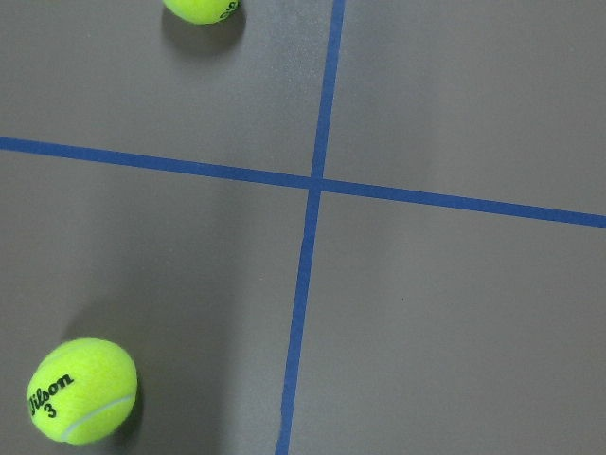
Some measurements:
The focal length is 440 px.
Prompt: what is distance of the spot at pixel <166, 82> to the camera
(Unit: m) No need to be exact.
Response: 0.36 m

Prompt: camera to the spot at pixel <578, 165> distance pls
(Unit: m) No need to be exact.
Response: 0.37 m

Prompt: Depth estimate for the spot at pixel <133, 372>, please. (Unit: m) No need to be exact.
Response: 0.31 m

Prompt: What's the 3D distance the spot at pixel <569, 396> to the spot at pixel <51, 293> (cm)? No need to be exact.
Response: 43 cm

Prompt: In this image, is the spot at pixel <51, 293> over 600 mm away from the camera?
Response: no

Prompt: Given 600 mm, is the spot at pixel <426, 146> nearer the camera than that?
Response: yes

